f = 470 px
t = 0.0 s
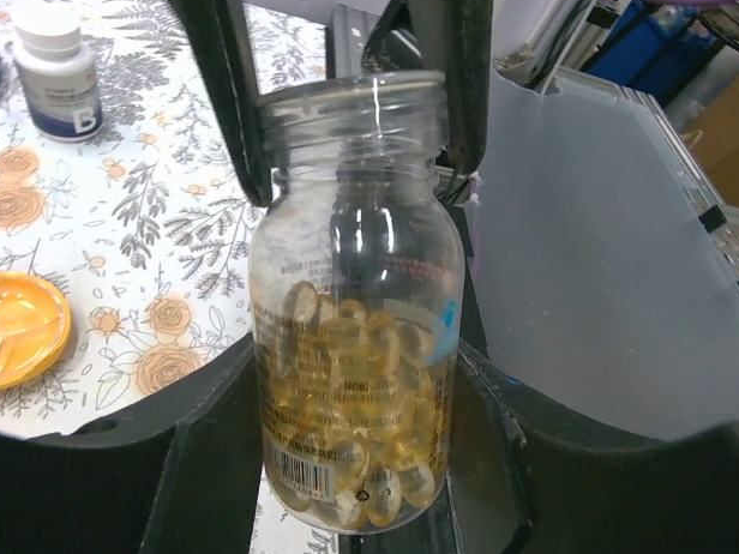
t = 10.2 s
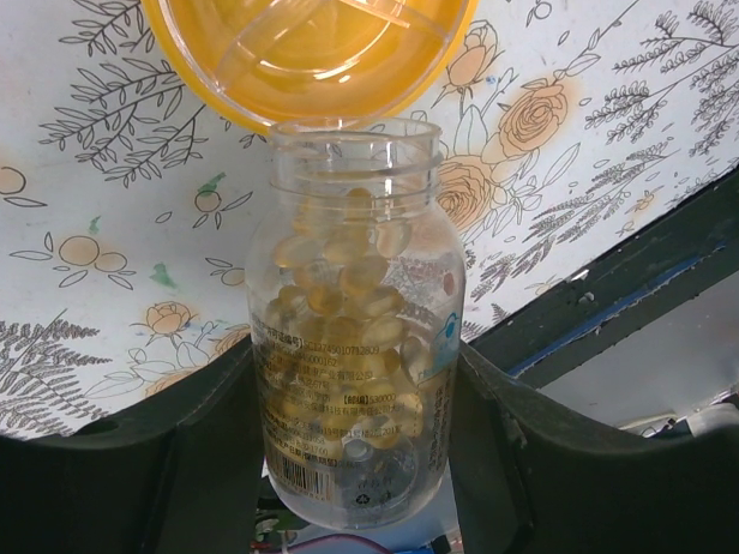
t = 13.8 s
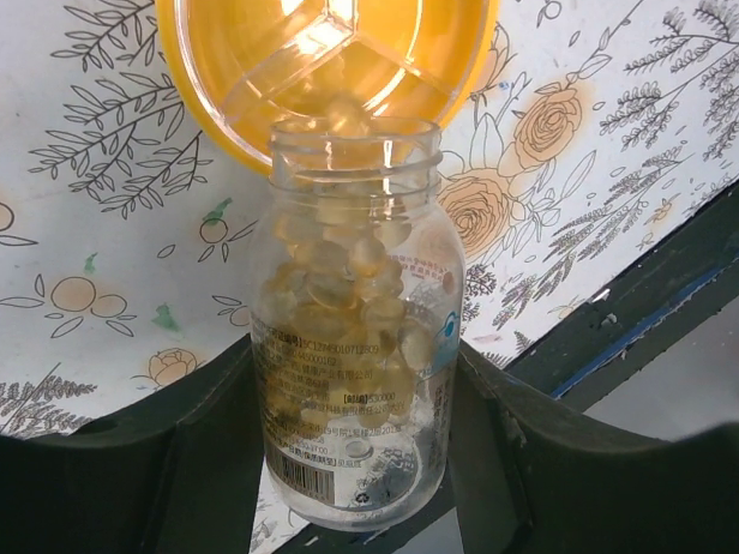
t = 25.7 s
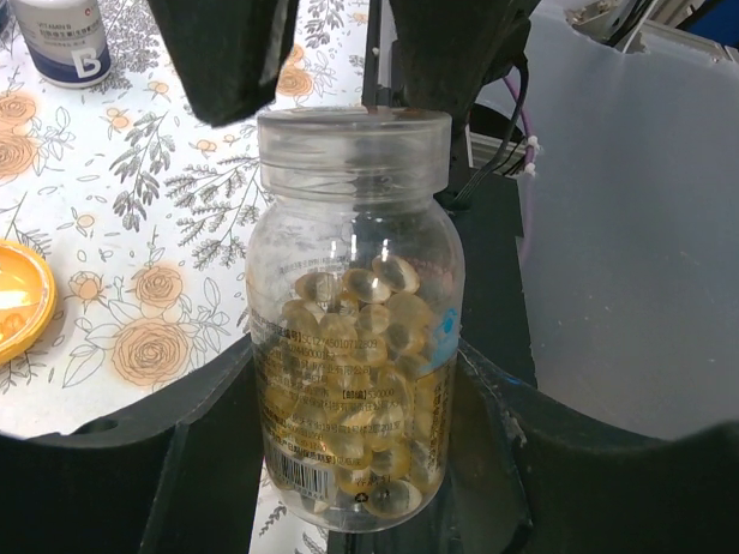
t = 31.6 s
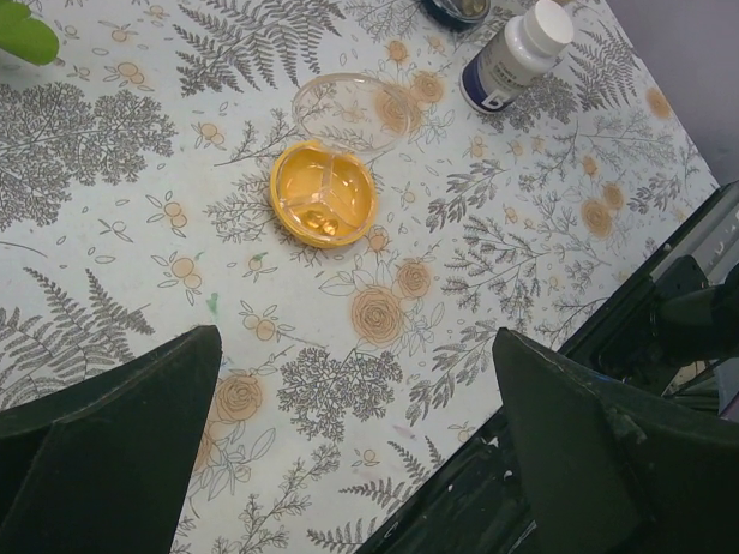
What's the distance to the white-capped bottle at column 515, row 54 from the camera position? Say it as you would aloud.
fourteen inches
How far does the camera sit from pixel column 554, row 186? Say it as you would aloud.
seventeen inches
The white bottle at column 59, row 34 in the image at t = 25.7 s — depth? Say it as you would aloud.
twelve inches
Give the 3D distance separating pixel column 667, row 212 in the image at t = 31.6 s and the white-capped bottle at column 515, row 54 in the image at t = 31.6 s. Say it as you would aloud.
eleven inches
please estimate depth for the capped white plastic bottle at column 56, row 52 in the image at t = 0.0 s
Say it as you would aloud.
twelve inches
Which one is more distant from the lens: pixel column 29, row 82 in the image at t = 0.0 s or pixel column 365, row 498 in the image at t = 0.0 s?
pixel column 29, row 82 in the image at t = 0.0 s
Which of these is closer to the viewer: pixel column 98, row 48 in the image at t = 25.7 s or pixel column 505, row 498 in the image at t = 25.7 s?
pixel column 505, row 498 in the image at t = 25.7 s
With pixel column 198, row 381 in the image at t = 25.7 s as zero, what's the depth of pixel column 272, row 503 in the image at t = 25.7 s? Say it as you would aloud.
five inches
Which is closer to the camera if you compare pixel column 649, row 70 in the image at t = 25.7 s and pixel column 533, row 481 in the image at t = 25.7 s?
pixel column 533, row 481 in the image at t = 25.7 s
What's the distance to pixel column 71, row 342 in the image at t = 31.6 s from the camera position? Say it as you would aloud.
nine inches
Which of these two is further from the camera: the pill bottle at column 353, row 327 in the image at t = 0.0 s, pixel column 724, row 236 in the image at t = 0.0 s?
pixel column 724, row 236 in the image at t = 0.0 s
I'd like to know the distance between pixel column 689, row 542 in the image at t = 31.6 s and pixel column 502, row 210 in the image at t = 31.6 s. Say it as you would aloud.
fourteen inches
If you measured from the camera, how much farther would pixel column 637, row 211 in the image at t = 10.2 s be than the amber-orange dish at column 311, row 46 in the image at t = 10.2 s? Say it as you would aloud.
four inches
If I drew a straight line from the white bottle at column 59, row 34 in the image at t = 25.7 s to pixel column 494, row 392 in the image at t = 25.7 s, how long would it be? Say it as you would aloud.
fourteen inches
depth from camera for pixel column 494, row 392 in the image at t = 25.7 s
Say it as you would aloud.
four inches
